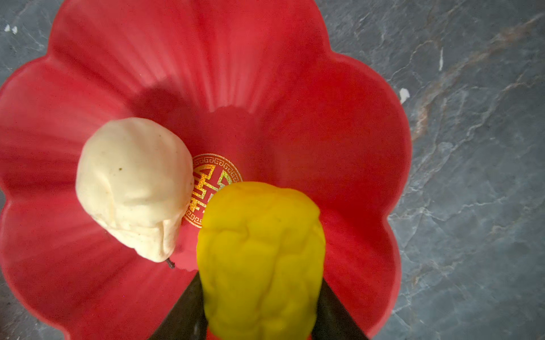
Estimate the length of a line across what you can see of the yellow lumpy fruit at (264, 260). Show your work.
Actual span ≈ 5.1 cm
Edge pixels: (197, 260), (323, 260)
Span in the image = 323 − 197 = 126 px
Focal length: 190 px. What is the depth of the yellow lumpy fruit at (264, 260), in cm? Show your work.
Distance = focal length × actual span / span in the image = 190 × 5.1 / 126 = 7.7 cm
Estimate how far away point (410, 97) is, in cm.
14.3
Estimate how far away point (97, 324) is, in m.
0.13
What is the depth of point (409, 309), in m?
0.15
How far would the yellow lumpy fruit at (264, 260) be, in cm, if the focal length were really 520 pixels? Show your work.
Distance = focal length × actual span / span in the image = 520 × 5.1 / 126 = 21.0 cm
